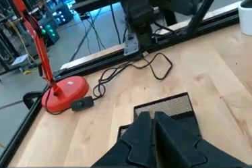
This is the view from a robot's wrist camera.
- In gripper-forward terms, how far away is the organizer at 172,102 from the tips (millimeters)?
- The forward offset of the organizer at 172,102 from the gripper's fingertips along the tool axis is 323 mm.
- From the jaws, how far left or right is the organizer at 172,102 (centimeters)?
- The lateral offset of the organizer at 172,102 from the gripper fingertips is 7.8 cm right.
